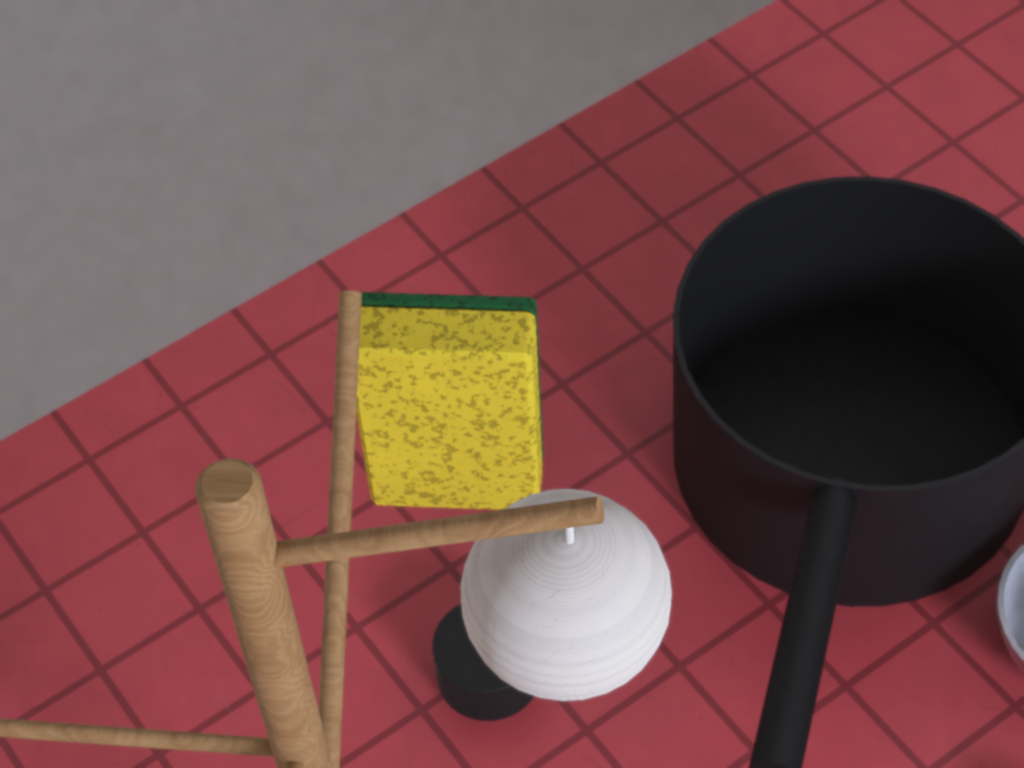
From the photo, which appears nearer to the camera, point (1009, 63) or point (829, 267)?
point (829, 267)

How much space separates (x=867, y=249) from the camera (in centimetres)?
113.4

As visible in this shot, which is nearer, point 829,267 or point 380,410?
point 380,410

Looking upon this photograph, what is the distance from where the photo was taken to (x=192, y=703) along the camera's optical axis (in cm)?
105.2

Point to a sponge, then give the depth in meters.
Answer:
(450, 399), 0.757 meters

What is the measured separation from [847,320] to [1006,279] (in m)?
0.113

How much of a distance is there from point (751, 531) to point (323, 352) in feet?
0.925

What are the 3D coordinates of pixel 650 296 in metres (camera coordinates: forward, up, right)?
(1.197, 0.051, 0.081)

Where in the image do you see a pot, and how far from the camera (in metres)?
(853, 389), 1.147 metres

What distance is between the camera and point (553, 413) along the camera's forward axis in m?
1.150

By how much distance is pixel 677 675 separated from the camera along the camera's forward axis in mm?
1051

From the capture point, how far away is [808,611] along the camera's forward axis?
0.922m

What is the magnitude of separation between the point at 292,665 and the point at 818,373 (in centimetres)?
62.4

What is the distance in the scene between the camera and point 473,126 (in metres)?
2.474

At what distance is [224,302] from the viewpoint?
2328mm

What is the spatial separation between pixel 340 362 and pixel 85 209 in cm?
176.9

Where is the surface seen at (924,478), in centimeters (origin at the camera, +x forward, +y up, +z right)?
(111.1, -5.1, 22.3)

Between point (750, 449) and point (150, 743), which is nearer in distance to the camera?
point (150, 743)

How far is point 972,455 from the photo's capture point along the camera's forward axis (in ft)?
3.669
